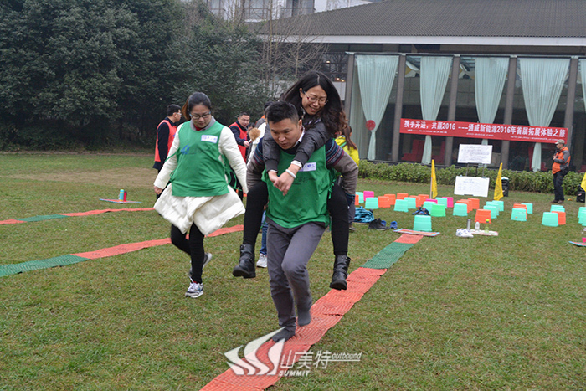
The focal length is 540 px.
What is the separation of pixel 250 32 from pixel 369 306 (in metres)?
28.8

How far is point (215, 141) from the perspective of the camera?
4.67 m

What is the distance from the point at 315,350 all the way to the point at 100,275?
2.72 m

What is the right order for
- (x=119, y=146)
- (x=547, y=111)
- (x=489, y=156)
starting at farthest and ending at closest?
(x=119, y=146) > (x=547, y=111) > (x=489, y=156)

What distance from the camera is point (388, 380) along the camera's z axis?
3186 millimetres

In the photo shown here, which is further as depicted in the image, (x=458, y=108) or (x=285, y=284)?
(x=458, y=108)

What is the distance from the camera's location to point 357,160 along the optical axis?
29.7ft

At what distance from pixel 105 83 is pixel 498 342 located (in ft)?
83.9

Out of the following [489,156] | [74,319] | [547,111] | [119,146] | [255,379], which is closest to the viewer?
[255,379]

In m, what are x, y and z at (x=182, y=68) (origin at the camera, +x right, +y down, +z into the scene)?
(-5.99, -6.93, 29.14)

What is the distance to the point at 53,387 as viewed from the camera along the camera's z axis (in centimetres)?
294

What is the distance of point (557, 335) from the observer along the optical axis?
410cm

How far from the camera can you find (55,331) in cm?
375

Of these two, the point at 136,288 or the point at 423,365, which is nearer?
the point at 423,365

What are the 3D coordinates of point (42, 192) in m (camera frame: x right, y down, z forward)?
(-5.75, -0.06, 12.28)

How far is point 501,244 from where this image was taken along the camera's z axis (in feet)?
26.7

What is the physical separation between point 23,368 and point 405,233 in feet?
22.2

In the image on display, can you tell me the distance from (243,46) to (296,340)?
91.9 feet

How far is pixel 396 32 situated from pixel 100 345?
82.2 feet

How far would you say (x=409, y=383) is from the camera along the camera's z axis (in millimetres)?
3162

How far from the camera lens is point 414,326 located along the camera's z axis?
13.7 ft

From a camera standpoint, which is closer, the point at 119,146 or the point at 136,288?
the point at 136,288

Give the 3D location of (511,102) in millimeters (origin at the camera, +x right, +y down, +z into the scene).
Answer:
(9053, -3858, 22219)
